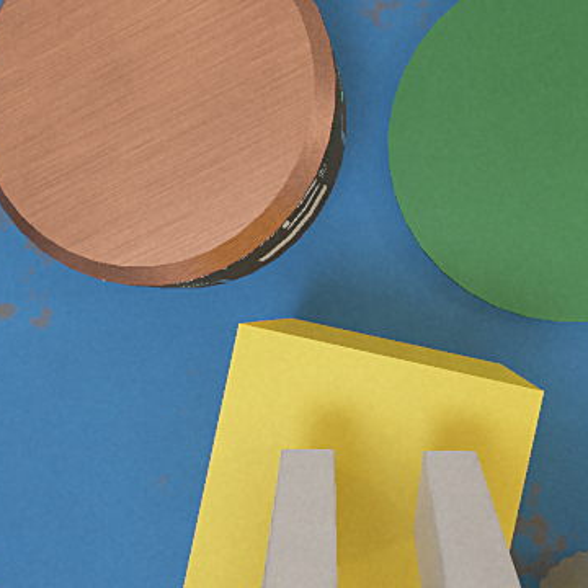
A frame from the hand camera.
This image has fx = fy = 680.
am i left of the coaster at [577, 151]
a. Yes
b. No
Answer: a. Yes
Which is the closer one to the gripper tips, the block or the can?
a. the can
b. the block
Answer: b. the block
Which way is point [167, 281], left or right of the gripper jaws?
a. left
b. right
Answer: a. left
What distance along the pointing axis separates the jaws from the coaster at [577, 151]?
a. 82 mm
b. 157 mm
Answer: a. 82 mm
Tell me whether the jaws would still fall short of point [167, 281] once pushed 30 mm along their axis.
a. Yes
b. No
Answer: a. Yes
